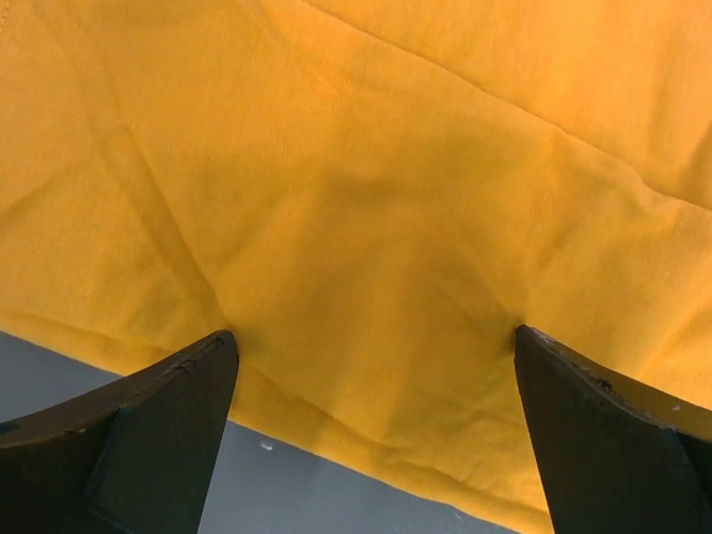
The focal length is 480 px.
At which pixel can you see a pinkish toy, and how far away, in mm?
I can't see the pinkish toy here.

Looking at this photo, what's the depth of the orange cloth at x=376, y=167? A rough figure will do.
147 millimeters

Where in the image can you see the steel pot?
I don't see any steel pot in this image.

